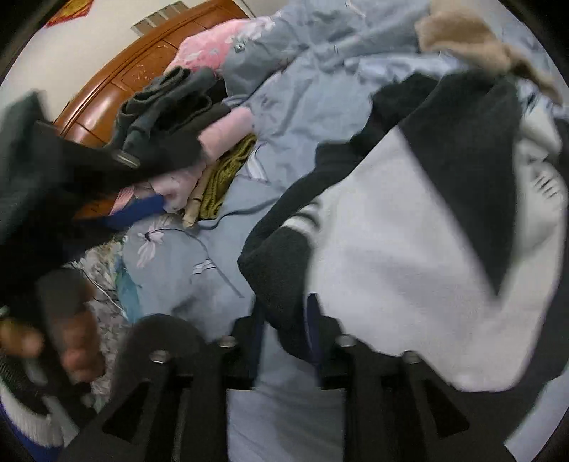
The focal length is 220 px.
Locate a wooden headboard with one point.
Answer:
[117, 92]

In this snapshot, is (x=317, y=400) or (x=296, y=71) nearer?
(x=317, y=400)

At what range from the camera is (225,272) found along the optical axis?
0.917 ft

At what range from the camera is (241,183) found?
13.58 inches

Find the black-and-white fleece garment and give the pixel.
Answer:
[409,267]

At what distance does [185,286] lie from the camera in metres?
0.304

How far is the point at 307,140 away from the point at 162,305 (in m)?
0.360

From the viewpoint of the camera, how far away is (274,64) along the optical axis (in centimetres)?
46.2

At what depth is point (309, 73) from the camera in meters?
0.379

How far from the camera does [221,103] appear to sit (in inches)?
12.67

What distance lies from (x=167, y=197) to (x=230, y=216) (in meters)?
0.109

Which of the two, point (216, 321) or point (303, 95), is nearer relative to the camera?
point (216, 321)

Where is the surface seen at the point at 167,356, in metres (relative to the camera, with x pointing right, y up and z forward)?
(-0.042, -0.042, 0.063)

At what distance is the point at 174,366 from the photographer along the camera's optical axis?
0.063m

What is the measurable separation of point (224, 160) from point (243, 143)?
50mm

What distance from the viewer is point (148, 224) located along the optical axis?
0.460 meters

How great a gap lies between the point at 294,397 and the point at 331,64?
59.2 centimetres

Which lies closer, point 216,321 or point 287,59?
point 216,321

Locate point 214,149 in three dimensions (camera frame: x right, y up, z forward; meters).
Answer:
(-0.113, 0.154, 0.325)
